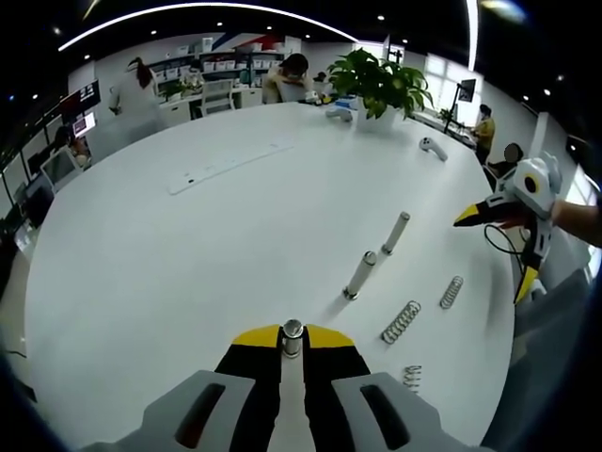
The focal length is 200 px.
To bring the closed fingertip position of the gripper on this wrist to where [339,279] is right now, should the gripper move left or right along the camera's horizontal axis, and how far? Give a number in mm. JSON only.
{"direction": "right", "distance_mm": 40}

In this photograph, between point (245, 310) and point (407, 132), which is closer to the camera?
point (245, 310)

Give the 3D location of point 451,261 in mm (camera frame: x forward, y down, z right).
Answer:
(217, 38, 219)

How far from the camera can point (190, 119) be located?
2.050m

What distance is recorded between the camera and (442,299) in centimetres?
17.0

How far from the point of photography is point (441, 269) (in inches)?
8.14

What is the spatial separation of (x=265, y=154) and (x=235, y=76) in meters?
5.223

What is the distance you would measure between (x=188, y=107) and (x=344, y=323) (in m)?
2.869

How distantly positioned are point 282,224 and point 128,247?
22.1 cm

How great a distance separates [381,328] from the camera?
0.517 ft

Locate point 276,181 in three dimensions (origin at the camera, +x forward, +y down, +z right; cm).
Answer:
(32.3, -8.8, -3.4)

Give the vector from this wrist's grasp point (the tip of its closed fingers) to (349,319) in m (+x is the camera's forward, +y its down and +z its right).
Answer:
(0.049, 0.019, 0.045)

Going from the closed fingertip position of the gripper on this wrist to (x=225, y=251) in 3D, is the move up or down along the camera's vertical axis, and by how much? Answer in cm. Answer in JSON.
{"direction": "up", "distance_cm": 3.9}

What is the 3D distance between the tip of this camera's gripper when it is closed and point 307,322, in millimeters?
50

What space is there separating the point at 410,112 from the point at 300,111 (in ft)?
1.647

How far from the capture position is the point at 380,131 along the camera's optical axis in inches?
24.22

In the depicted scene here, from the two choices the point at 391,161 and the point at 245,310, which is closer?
the point at 245,310

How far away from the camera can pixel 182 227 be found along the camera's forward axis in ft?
0.769

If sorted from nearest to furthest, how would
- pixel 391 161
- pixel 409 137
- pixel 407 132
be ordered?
pixel 391 161 → pixel 409 137 → pixel 407 132

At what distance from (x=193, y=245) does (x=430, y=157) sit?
729 mm

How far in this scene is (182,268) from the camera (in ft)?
0.623

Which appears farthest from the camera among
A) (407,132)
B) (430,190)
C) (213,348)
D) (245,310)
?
(407,132)

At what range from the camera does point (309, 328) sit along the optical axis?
0.100 meters

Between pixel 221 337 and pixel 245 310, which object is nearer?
pixel 221 337

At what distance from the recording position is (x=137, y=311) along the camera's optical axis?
14.5cm

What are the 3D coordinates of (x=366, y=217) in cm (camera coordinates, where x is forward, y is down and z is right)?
(26.9, -2.3, 9.9)

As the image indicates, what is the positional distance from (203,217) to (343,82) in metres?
0.661
